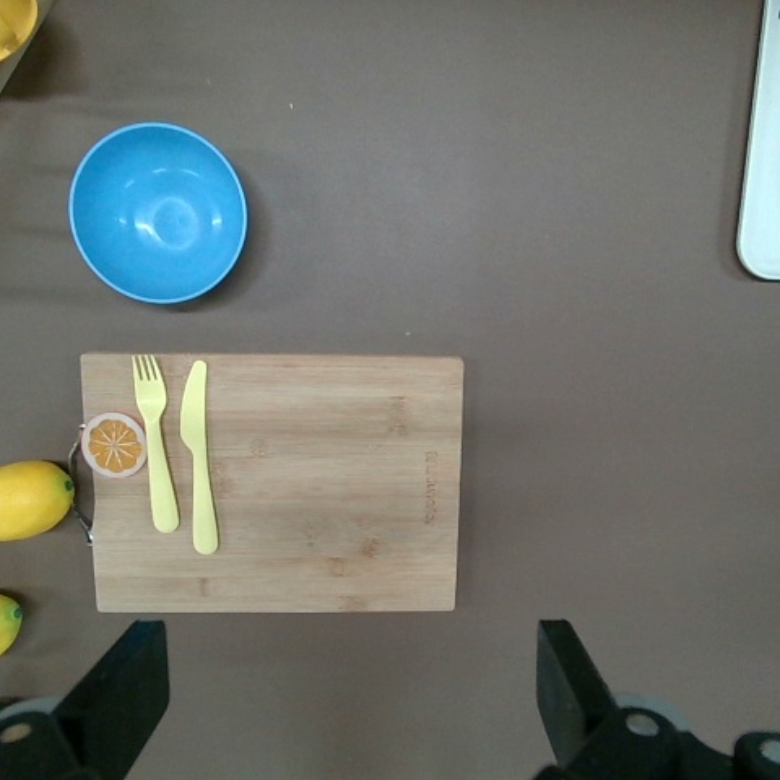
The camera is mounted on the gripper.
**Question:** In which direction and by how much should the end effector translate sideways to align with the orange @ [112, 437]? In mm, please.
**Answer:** 234 to the left

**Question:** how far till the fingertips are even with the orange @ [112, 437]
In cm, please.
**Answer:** 38.1

